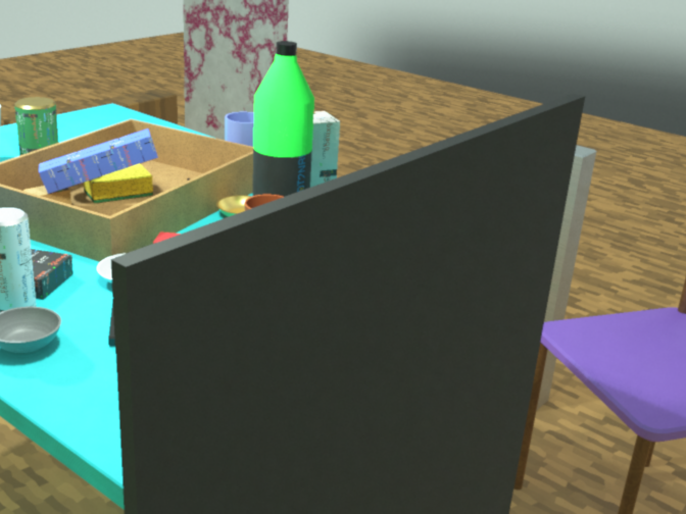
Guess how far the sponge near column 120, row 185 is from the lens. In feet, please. 4.9
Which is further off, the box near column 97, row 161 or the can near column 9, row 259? box
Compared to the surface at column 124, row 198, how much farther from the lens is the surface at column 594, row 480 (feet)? 2.6
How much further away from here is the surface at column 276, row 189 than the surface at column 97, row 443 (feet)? 1.3
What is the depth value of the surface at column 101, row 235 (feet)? 4.1
